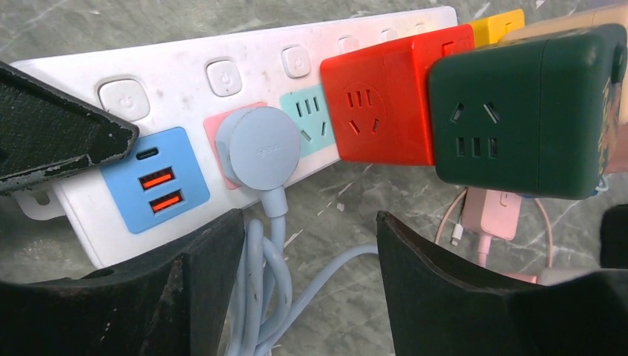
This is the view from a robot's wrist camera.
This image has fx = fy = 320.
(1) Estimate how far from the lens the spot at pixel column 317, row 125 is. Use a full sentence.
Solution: As far as I can tell, the spot at pixel column 317, row 125 is 0.177 m from the camera.
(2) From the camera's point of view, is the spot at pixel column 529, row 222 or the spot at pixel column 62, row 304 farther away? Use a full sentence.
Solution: Of the spot at pixel column 62, row 304 and the spot at pixel column 529, row 222, the more distant from the viewpoint is the spot at pixel column 529, row 222.
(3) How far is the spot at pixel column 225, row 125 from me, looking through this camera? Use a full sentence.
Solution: The distance between the lens and the spot at pixel column 225, row 125 is 0.138 m.
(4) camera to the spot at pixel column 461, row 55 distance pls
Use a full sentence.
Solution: As far as I can tell, the spot at pixel column 461, row 55 is 0.128 m from the camera.
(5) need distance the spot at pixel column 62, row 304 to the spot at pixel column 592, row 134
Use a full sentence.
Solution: Going straight from the spot at pixel column 62, row 304 to the spot at pixel column 592, row 134 covers 0.144 m.
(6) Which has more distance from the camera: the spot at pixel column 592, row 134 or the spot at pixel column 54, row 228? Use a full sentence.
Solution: Measured from the camera, the farther of the spot at pixel column 54, row 228 and the spot at pixel column 592, row 134 is the spot at pixel column 54, row 228.
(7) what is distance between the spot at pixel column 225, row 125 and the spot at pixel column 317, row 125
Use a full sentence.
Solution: The Euclidean distance from the spot at pixel column 225, row 125 to the spot at pixel column 317, row 125 measures 0.056 m.
